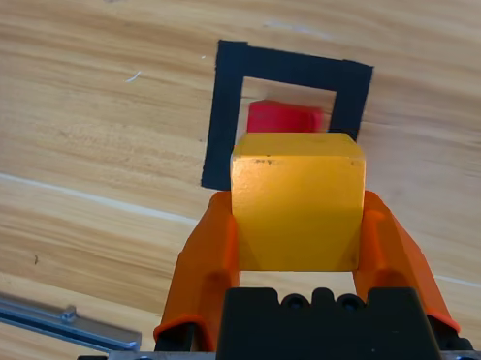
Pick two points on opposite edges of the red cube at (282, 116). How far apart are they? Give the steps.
Actual size ≈ 5.0 cm
Edges: (247, 116), (323, 116)
Size in the image = 323 − 247 = 76 px
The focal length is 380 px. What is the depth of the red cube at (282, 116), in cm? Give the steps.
Distance = focal length × actual size / size in the image = 380 × 5.0 / 76 = 25.0 cm
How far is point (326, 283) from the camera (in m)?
0.279
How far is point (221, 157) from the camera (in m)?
0.271
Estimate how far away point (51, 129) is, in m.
0.287
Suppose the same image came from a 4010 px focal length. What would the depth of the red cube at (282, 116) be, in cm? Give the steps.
Distance = focal length × actual size / size in the image = 4010 × 5.0 / 76 = 263.8 cm
